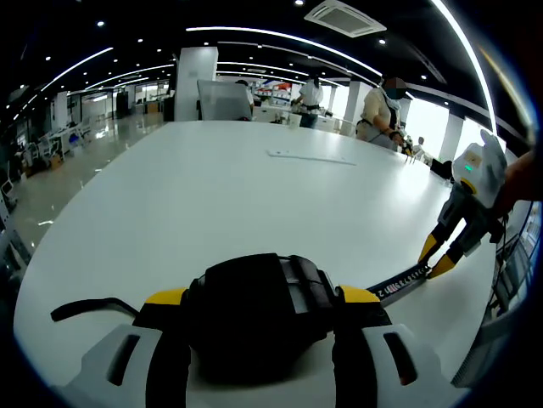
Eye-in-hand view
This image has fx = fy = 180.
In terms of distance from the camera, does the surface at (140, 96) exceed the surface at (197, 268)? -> Yes.
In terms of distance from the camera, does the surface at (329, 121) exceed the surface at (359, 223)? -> Yes.
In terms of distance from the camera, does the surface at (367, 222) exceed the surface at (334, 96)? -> No.
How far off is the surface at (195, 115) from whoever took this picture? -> 321 cm.
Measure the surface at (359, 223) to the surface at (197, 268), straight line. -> 25 cm.
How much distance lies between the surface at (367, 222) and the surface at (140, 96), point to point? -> 601 cm.
